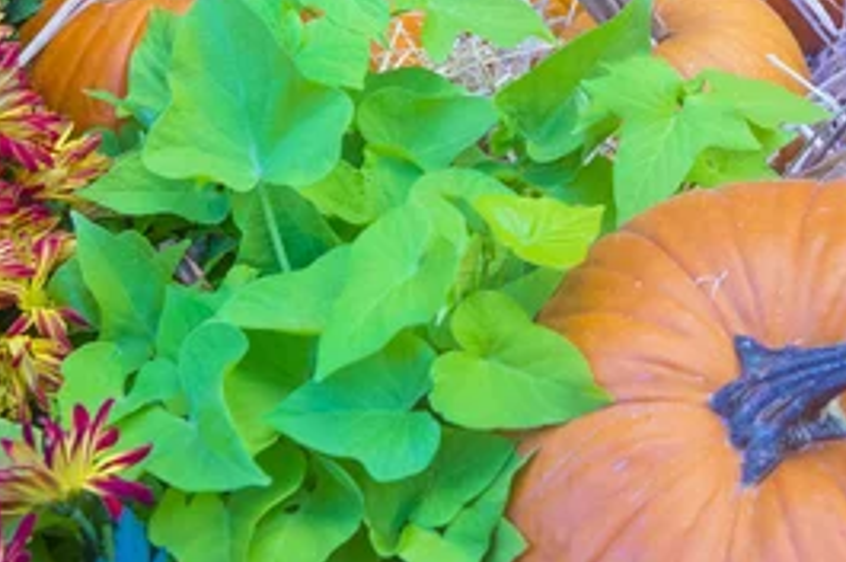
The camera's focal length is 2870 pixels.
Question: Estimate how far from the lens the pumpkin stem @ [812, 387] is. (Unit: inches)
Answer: 47.5 in.

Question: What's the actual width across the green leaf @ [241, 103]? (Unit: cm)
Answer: 9.3 cm.

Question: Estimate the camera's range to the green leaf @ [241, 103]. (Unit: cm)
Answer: 131.8 cm.

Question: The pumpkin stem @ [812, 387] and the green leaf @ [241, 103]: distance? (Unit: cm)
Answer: 30.0 cm.

